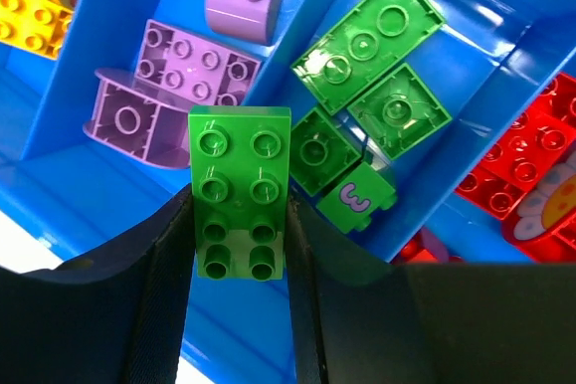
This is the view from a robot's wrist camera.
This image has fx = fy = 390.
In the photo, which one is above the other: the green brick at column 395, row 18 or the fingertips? The green brick at column 395, row 18
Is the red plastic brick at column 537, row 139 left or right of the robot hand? Right
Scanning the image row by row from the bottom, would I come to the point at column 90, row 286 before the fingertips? Yes
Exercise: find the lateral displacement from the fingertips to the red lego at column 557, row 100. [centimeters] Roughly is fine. Right 13 centimetres
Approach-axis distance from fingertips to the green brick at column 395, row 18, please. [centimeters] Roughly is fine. 7 centimetres
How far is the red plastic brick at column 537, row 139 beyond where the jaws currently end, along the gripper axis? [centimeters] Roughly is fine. 2 centimetres
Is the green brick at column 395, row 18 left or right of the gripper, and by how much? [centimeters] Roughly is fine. Right 7 centimetres
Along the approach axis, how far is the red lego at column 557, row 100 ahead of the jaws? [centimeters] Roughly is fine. 3 centimetres
